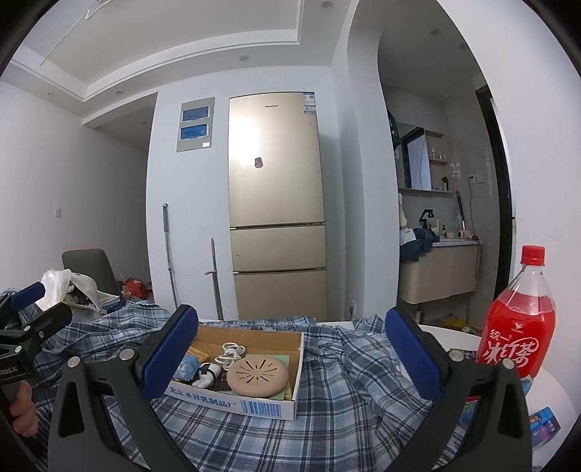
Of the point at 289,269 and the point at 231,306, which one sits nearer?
the point at 289,269

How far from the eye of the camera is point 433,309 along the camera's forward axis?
5.753ft

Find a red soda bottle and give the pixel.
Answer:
[519, 323]

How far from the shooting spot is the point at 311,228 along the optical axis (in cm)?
119.7

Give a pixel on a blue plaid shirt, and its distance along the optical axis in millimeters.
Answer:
[345, 407], 227 millimeters

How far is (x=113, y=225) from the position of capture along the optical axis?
2.431 metres

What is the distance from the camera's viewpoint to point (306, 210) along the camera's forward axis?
3.901 feet

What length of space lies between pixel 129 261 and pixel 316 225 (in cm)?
304.8

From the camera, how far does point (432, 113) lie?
5.307 ft

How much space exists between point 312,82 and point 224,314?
84.69 inches

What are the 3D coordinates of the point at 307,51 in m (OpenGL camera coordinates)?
(0.155, 1.637, -1.391)

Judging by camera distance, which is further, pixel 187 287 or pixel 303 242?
pixel 187 287

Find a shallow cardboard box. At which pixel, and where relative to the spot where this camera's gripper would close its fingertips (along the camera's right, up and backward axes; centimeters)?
[251,403], offset (-4.7, -15.5, -8.3)

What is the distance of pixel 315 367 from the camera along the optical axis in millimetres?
327

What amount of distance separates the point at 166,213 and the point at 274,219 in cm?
107.0

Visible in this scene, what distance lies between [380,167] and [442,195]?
0.961 meters

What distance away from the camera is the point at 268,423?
0.679 ft

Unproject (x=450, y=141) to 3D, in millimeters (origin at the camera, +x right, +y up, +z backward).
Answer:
(1602, 1013, -1632)

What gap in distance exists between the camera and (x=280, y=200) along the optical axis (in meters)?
1.183

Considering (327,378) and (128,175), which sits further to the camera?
(128,175)
